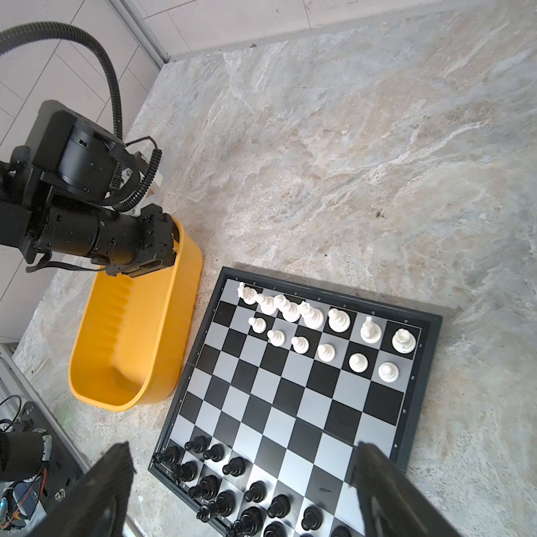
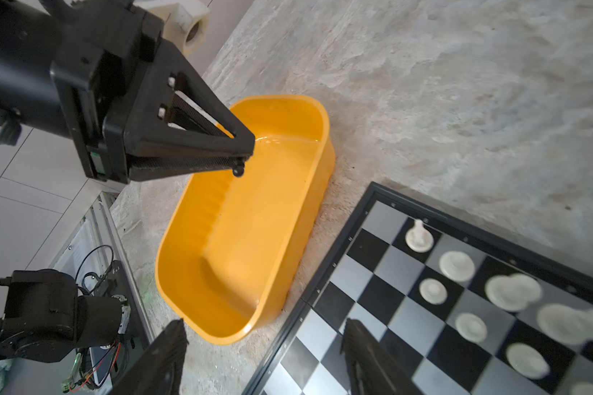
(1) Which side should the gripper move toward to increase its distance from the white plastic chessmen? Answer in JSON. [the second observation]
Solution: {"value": "left"}
